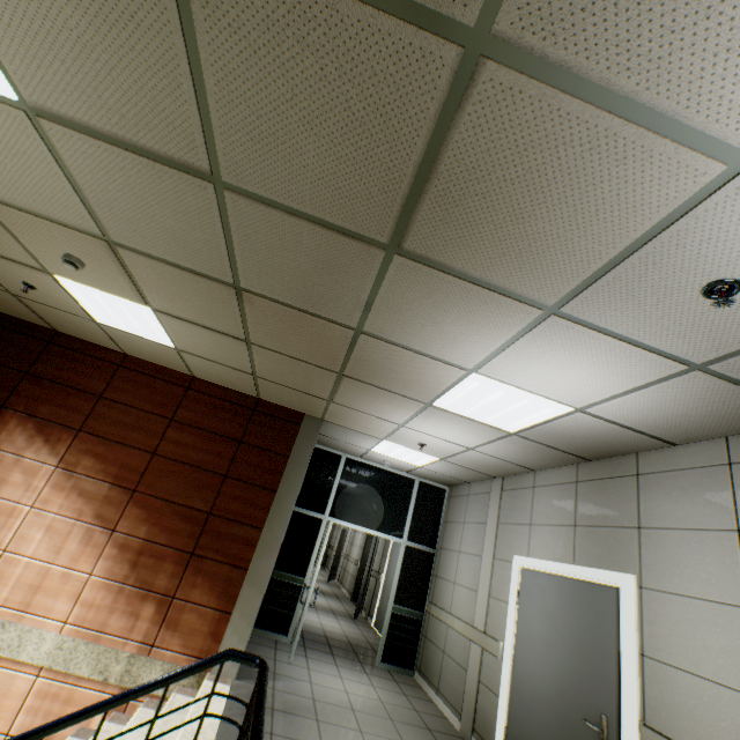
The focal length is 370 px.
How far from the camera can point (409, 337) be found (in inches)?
113

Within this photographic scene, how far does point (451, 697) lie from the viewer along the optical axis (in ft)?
17.1

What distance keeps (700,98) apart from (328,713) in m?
5.85

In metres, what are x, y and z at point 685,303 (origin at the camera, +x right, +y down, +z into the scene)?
(1.59, -0.33, 1.86)

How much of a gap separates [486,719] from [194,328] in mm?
5653

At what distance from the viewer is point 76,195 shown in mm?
2422

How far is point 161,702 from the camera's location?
2227 mm

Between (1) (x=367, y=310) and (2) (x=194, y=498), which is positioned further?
(2) (x=194, y=498)

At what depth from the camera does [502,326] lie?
7.98ft

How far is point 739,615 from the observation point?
2.47 metres

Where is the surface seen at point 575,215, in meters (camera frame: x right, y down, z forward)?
(0.89, -0.67, 1.60)

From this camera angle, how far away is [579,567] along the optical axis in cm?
383

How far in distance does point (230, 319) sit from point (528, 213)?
8.87ft

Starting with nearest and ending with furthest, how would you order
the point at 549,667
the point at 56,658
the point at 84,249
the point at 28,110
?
the point at 28,110 < the point at 84,249 < the point at 549,667 < the point at 56,658

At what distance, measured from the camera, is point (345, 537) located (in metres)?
16.9

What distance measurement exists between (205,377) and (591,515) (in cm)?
518

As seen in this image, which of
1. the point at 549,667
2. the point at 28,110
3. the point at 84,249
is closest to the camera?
the point at 28,110

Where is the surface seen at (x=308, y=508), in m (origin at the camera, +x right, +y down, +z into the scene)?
(-1.18, 2.63, 7.05)

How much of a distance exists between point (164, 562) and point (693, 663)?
527 cm

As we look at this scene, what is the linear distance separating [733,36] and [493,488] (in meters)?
5.82

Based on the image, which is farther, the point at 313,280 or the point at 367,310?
the point at 367,310

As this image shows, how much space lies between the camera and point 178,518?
4828 mm
